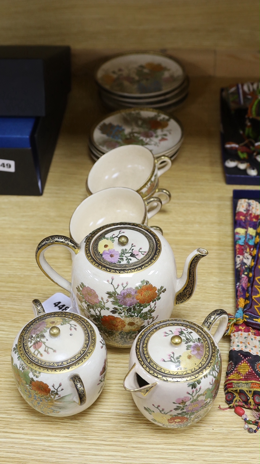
The range from the camera to the teacup seen at x=111, y=210 is 867 mm.
Of the two, the point at x=47, y=339 and the stacked plate seen at x=137, y=132, the one nearest the camera is the point at x=47, y=339.
Of the point at x=203, y=345 and the point at x=179, y=177, the lower depth value goes to the point at x=203, y=345.
